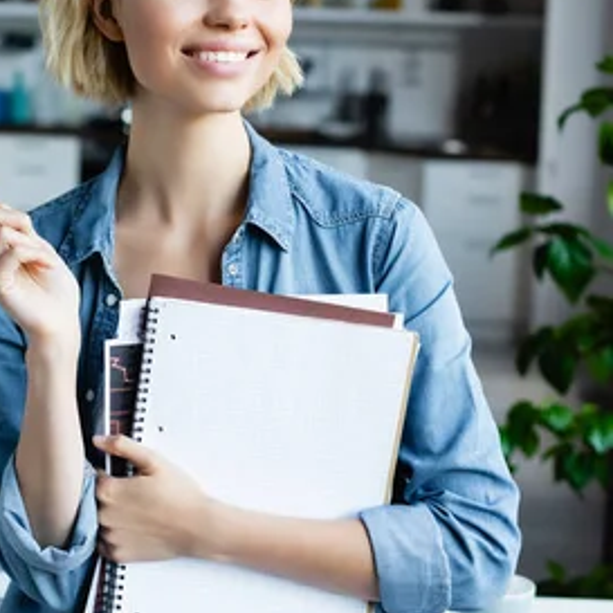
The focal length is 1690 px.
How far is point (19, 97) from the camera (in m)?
8.797
